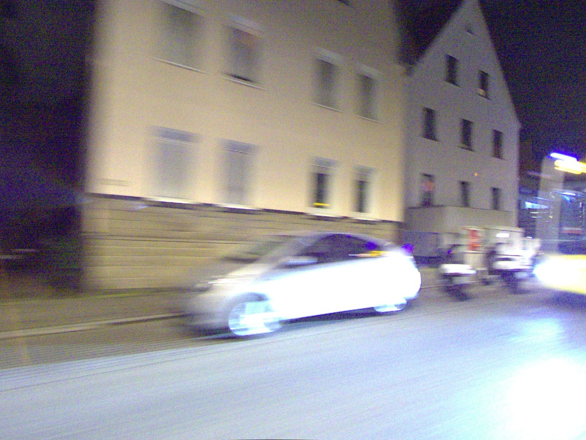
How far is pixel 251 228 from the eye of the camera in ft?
30.9

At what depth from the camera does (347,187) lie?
438 inches

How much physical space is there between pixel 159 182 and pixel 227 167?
5.84 ft

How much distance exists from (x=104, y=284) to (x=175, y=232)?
1.82m

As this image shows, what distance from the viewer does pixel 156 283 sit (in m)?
7.97

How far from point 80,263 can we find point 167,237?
1.93 m

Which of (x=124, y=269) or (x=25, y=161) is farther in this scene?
(x=25, y=161)

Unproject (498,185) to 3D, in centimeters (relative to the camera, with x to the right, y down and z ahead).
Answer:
(1148, -184, 2083)

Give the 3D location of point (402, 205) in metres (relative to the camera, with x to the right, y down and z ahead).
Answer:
(4.88, -0.61, 16.38)

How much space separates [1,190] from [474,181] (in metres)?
23.8

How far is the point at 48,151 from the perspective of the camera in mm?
21470

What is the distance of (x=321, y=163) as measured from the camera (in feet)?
35.7

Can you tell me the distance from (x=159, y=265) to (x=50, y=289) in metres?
2.43

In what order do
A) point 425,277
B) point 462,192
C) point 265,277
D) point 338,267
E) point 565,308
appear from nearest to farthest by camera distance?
point 265,277
point 338,267
point 565,308
point 425,277
point 462,192

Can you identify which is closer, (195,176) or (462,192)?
(195,176)

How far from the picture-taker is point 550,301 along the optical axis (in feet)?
25.4

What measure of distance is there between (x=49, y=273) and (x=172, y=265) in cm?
424

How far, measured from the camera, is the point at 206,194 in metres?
8.60

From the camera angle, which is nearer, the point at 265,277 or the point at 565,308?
the point at 265,277

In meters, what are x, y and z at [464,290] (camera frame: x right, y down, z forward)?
(4.19, 1.66, 9.02)

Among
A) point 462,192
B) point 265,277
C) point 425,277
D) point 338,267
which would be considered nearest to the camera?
point 265,277

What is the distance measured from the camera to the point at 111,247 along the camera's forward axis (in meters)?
7.47

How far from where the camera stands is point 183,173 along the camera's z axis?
8.55m
